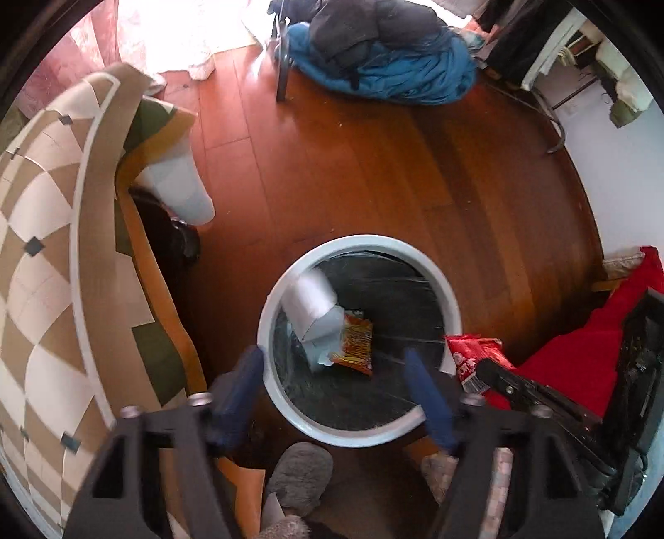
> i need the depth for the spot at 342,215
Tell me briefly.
Somewhere near 562 millimetres.
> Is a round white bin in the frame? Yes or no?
Yes.
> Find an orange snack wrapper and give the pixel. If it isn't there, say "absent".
355,344
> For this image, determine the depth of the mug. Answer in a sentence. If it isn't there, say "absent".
absent
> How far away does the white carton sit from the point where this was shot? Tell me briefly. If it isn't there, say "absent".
Close to 248 millimetres.
